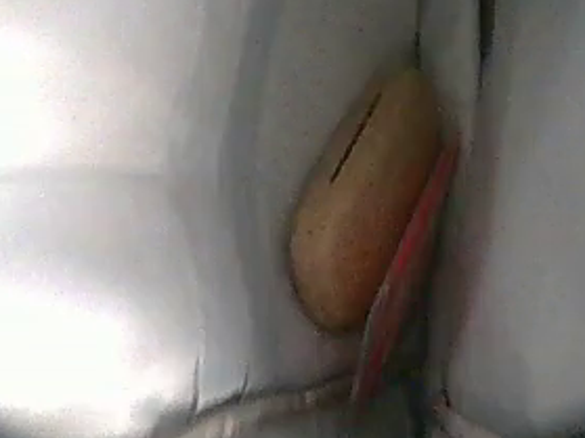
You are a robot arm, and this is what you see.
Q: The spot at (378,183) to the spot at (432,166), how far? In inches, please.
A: around 0.9 inches
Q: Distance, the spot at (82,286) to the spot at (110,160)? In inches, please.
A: around 1.6 inches
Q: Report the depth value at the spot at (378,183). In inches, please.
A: around 12.0 inches
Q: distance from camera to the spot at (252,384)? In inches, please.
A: around 12.0 inches
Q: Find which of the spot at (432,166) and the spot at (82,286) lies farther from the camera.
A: the spot at (432,166)
